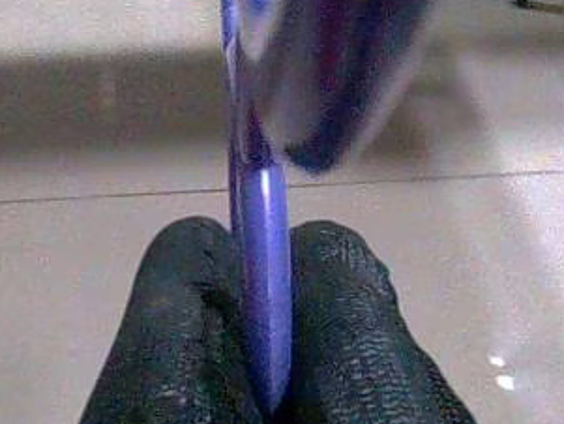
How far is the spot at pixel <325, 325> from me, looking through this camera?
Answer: Around 7.0 cm.
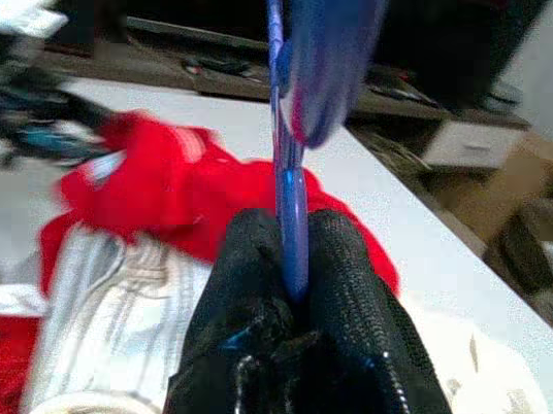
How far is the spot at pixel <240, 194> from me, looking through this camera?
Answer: Around 29.0 cm.
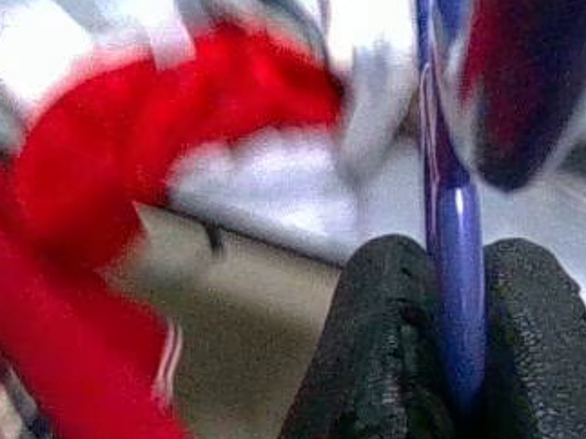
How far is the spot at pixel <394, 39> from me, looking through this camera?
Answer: Around 27.4 cm.
